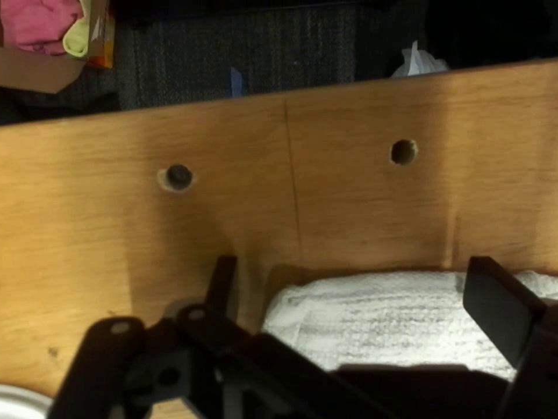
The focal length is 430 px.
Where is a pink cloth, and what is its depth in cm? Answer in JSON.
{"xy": [37, 21], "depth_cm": 84.3}
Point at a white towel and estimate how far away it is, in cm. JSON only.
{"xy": [391, 319], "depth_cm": 16.8}
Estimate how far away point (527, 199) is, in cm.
16.2
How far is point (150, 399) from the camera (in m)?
0.112
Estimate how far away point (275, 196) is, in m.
0.153
